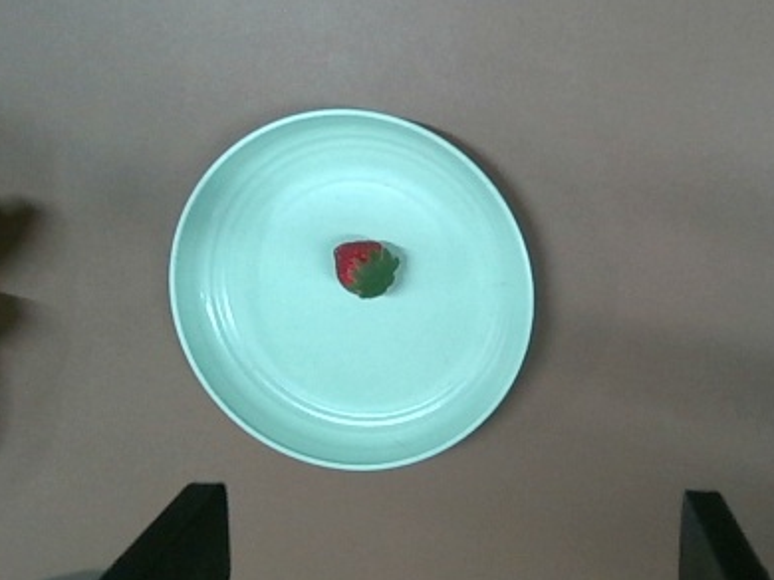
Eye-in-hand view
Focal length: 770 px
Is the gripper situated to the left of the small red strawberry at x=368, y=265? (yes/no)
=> No
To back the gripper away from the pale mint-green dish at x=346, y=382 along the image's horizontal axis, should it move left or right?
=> Right
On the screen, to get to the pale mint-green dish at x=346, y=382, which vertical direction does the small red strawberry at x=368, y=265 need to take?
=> Down
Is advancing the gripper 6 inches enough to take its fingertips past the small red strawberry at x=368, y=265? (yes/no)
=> No
